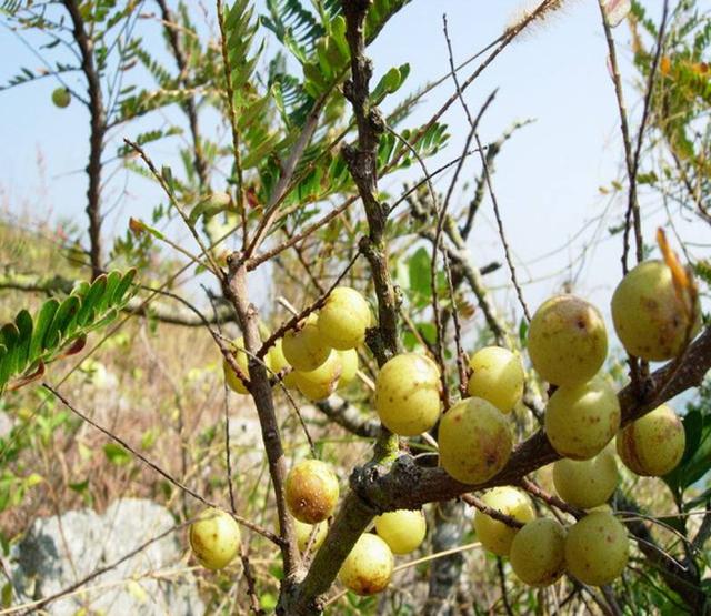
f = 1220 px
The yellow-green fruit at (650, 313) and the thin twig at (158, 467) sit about 15.2 centimetres from each other.
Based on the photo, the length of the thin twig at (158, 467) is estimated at 8.4 centimetres.
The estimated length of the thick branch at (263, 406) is 10.4 centimetres.
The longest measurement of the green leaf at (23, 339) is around 1.8 centimetres.
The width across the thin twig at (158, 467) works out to 0.2 centimetres.
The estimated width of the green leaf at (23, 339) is 0.4 centimetres.
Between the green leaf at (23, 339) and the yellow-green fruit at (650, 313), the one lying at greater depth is the green leaf.
